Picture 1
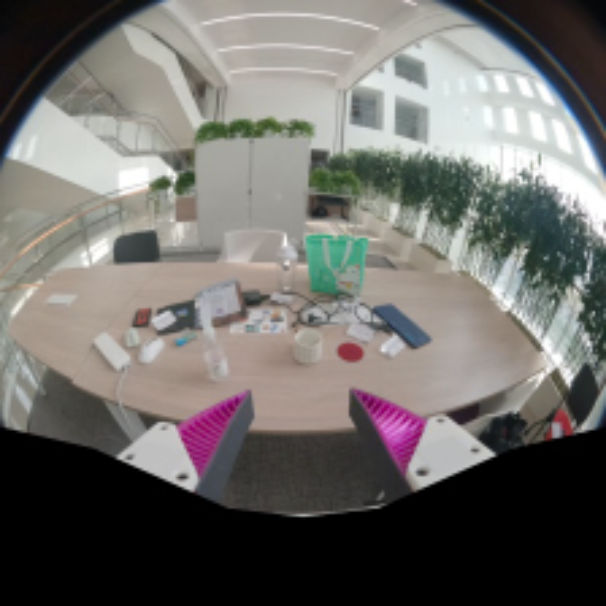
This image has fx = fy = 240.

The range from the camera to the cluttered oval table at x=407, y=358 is 75 centimeters.
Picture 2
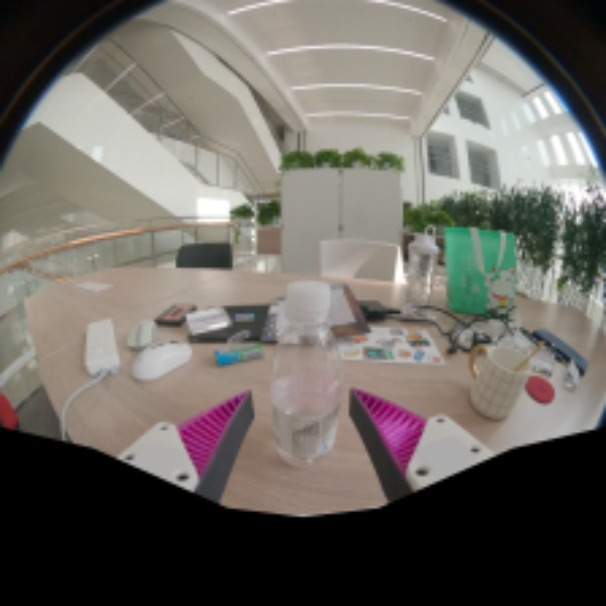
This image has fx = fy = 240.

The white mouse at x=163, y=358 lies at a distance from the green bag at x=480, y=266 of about 76 centimeters.
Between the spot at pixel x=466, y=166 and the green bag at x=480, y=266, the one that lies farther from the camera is the spot at pixel x=466, y=166.
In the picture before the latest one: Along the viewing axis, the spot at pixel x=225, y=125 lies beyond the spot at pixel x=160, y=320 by 162 centimeters.
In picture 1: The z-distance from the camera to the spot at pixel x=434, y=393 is 61 centimeters.
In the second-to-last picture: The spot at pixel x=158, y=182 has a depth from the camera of 262 centimeters.
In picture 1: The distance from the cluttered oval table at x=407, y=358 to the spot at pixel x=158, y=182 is 366 centimeters.
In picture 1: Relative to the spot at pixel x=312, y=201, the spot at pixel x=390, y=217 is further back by 80 centimeters.
